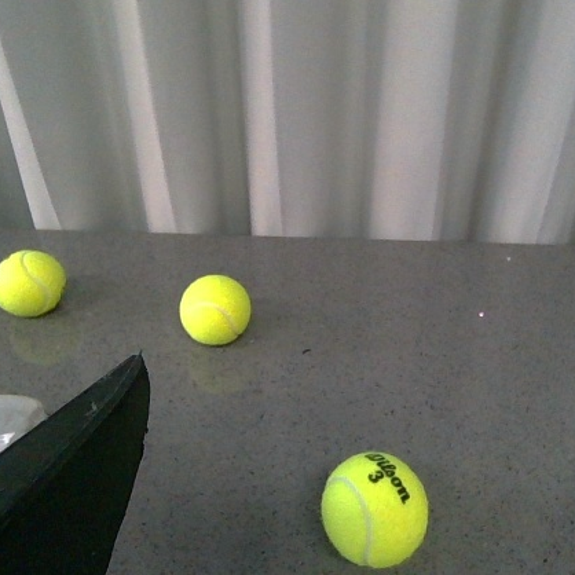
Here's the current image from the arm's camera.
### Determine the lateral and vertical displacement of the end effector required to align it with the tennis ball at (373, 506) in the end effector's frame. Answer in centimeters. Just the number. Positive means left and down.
-2.0, 21.8

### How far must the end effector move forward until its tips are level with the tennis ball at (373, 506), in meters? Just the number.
0.125

